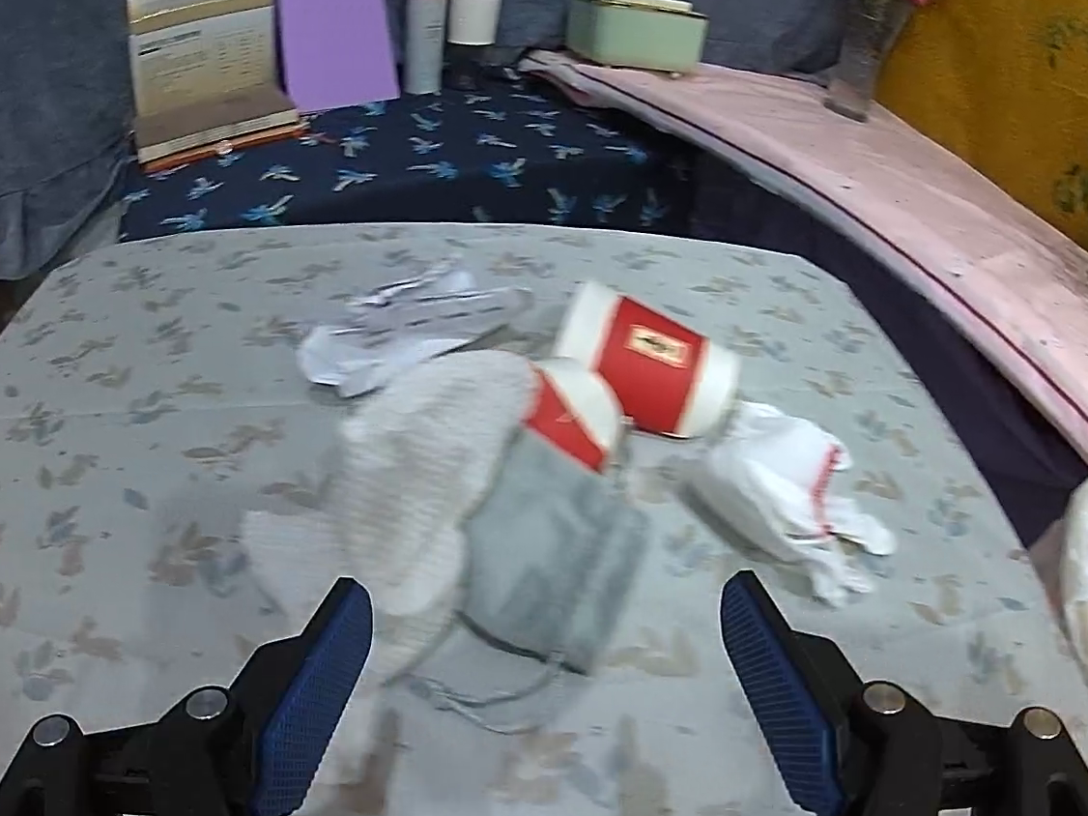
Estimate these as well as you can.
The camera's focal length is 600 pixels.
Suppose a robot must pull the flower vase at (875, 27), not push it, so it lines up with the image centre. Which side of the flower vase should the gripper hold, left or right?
Left

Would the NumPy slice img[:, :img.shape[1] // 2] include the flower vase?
No

